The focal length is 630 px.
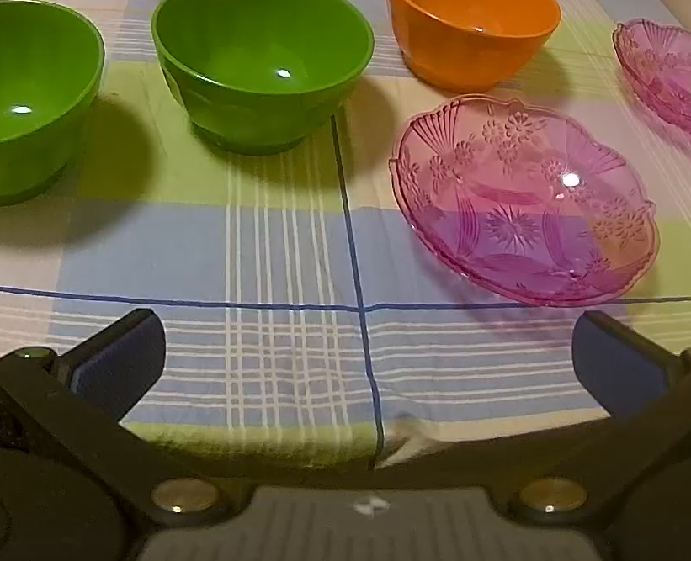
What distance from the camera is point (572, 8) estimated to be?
62.1 centimetres

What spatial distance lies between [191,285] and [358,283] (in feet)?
0.316

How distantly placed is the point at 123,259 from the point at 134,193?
0.173ft

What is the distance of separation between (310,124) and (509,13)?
0.240m

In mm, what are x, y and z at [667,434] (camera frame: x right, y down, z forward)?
(42, 22, 74)

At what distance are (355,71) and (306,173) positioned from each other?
0.081 meters

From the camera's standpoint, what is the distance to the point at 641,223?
0.382 metres

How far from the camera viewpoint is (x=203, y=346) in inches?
12.99

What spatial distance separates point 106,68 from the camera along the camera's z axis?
445 mm

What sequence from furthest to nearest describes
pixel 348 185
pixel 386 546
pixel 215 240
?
pixel 348 185 > pixel 215 240 > pixel 386 546

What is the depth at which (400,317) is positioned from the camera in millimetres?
360

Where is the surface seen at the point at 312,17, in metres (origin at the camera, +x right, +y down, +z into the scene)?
(-0.025, -0.190, 0.429)

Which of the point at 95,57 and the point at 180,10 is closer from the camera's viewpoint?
the point at 95,57

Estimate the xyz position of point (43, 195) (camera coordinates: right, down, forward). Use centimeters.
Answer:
(-19.2, -4.7, 36.4)

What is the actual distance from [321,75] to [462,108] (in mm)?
104

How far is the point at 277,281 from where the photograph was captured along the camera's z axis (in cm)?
36.3

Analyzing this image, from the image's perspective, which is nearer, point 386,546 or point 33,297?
point 386,546

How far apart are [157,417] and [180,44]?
253mm

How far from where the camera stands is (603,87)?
533 mm

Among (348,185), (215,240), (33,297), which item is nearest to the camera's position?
(33,297)

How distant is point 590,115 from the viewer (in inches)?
19.80

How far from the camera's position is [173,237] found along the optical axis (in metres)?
0.367

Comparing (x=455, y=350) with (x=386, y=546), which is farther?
(x=455, y=350)
